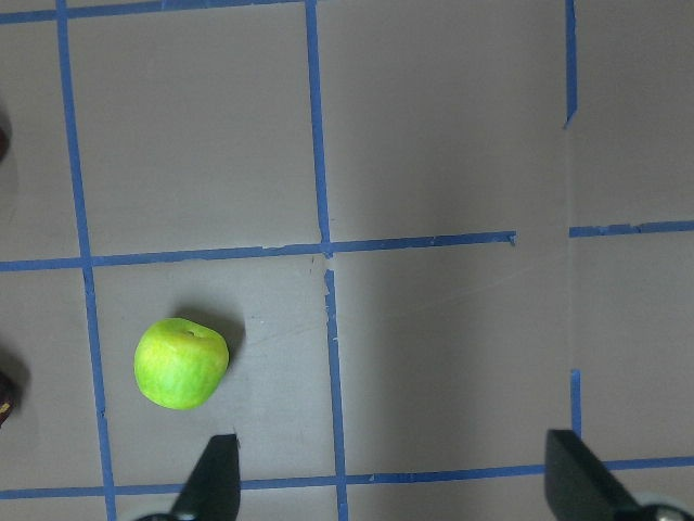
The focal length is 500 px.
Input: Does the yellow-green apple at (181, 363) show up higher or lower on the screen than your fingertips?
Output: higher
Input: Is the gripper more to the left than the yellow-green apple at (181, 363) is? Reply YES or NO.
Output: NO
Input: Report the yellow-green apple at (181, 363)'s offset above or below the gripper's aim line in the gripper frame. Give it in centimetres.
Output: down: 6.0 cm
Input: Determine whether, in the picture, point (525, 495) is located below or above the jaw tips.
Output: below
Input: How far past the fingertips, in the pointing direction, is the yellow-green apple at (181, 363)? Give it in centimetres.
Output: 26.7 cm
